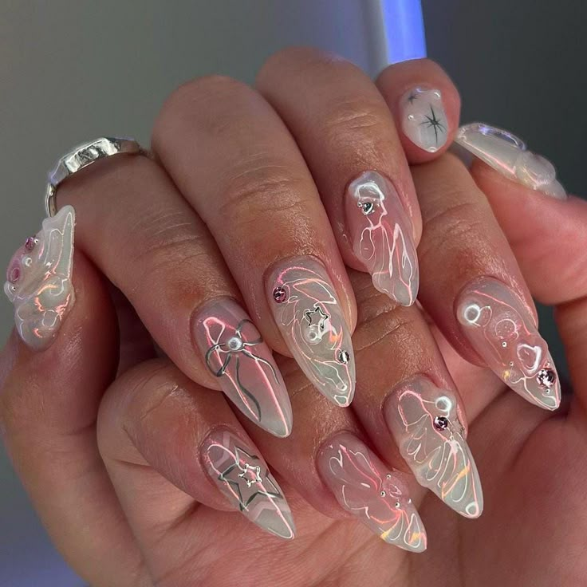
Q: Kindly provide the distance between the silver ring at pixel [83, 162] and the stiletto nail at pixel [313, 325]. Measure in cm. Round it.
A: 5 centimetres.
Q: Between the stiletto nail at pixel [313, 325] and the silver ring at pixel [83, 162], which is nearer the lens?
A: The stiletto nail.
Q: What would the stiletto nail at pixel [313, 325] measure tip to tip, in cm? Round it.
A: 2 centimetres.
